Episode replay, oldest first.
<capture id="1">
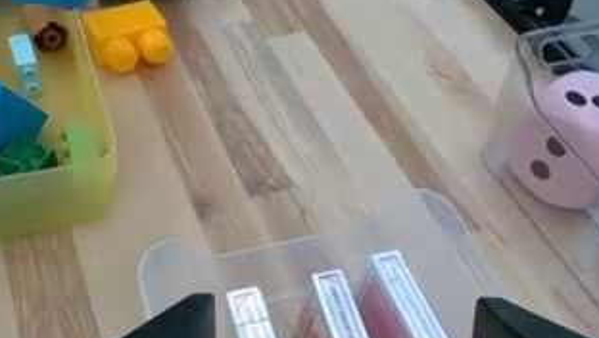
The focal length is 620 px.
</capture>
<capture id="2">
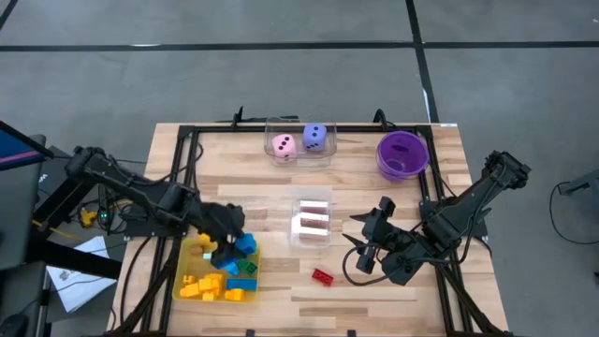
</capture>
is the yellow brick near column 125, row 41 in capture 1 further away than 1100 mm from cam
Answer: No
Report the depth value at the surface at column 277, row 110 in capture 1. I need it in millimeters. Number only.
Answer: 549
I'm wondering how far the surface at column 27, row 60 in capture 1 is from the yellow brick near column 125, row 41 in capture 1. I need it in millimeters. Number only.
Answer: 84
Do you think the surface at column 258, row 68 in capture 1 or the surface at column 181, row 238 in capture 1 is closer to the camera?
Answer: surface at column 181, row 238 in capture 1
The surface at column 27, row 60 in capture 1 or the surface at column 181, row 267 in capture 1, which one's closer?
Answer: surface at column 181, row 267 in capture 1
